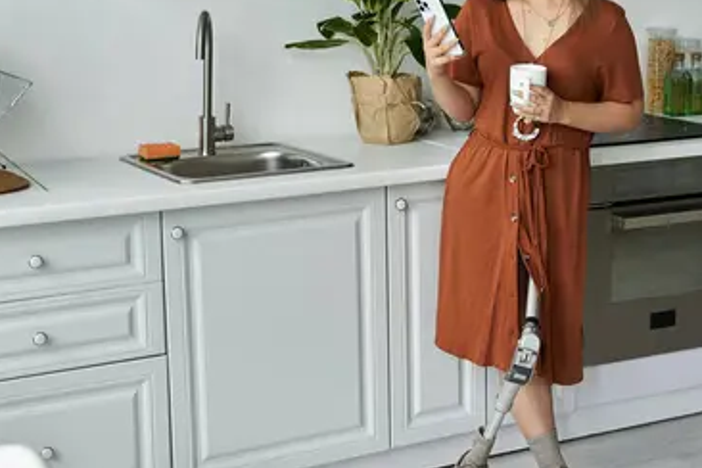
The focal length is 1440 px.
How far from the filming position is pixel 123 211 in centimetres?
315

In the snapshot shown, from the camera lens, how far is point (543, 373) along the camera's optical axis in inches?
135

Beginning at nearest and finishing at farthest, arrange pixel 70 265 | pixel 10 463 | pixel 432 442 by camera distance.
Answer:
pixel 10 463, pixel 70 265, pixel 432 442

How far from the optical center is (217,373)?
11.0 feet

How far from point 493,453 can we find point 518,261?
2.41ft

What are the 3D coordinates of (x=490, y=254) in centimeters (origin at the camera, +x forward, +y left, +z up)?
(335, -32, -5)

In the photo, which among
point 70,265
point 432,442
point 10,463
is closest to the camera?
point 10,463

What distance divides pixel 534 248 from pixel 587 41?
49 cm

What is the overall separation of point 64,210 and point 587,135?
121 centimetres

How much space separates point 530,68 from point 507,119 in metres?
0.24

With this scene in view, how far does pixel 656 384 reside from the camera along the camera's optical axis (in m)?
3.97

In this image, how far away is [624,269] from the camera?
3.80 meters

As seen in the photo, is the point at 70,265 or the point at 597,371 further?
the point at 597,371

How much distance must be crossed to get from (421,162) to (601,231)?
54cm

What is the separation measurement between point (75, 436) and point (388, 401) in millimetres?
791

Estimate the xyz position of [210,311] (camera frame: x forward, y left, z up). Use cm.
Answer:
(332, 32, -18)

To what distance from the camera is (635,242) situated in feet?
12.5

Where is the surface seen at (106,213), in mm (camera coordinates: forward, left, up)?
(3132, 526, 44)

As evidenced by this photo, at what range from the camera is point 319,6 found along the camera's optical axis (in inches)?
153

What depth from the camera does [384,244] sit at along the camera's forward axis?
351cm

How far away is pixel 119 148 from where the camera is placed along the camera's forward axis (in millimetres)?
3717

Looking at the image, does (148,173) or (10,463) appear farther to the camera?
(148,173)

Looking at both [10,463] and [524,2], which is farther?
[524,2]
